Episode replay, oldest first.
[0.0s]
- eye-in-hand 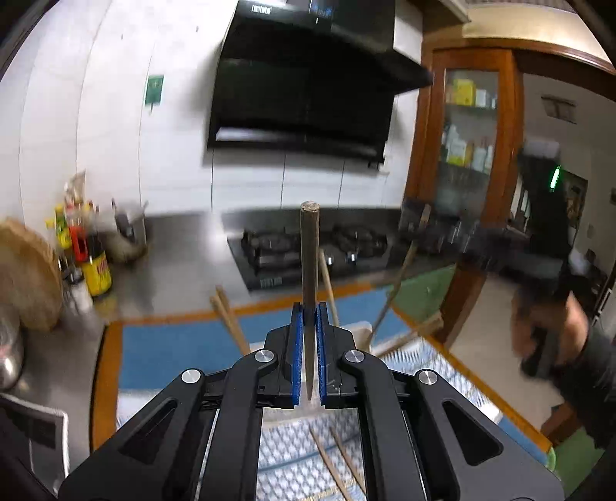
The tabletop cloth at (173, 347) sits 39.6 centimetres from the camera.
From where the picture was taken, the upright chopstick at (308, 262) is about 9.8 centimetres away.
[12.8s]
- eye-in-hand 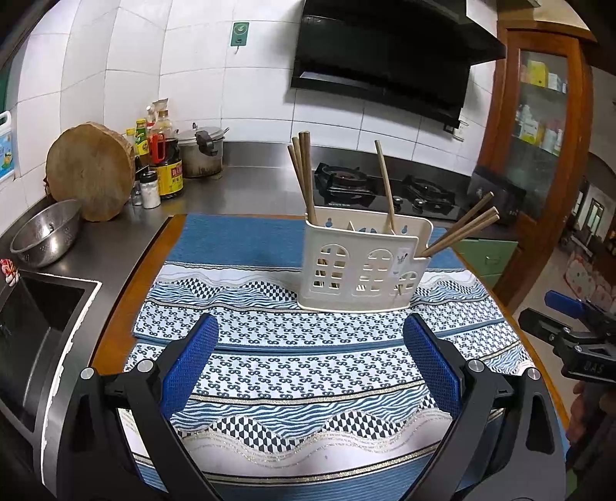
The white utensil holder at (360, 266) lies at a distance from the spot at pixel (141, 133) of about 82.4 centimetres.
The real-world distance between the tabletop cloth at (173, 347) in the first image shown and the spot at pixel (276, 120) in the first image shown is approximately 86.7 centimetres.
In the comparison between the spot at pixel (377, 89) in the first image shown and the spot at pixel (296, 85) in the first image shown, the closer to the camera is the spot at pixel (296, 85) in the first image shown.
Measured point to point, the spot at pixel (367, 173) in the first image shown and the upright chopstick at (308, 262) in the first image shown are 127.4 centimetres apart.
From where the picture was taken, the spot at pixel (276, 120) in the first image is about 85.6 centimetres away.
